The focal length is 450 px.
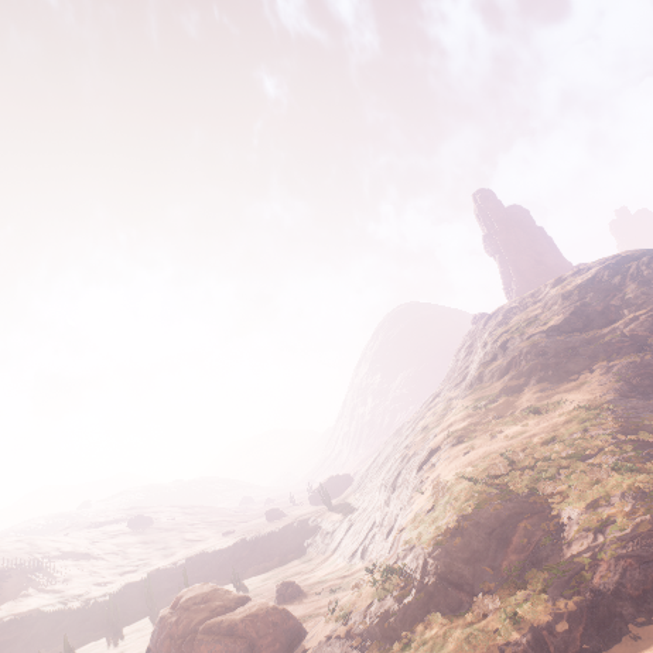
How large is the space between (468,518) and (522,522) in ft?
9.32

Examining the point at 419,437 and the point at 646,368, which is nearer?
the point at 646,368

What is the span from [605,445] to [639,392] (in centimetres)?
1141

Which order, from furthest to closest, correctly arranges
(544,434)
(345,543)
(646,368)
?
(345,543)
(646,368)
(544,434)

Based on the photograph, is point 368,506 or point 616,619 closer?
point 616,619

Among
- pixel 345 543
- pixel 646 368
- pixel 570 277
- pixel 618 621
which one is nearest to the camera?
pixel 618 621

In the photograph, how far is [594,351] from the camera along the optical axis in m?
46.3

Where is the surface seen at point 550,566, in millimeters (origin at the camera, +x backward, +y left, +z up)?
(-21982, -10319, -11030)

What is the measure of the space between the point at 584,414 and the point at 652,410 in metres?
4.65

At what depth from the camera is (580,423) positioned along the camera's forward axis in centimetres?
3322

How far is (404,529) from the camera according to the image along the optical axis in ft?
97.8

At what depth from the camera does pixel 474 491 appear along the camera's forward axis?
28690 mm

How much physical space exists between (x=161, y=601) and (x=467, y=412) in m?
50.3

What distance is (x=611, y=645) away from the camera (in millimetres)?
18014

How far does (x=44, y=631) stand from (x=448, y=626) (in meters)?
58.7

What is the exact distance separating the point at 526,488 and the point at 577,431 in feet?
24.6

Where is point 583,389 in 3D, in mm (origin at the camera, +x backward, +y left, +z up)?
(-40854, -22395, -5405)

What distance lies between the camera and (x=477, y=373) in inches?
2252

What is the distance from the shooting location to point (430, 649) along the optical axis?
2058 cm

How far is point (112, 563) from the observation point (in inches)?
3008

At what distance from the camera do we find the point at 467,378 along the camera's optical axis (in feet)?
218

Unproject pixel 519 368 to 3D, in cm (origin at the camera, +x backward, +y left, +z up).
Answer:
(-5055, -2097, -443)

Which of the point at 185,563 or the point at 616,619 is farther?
the point at 185,563
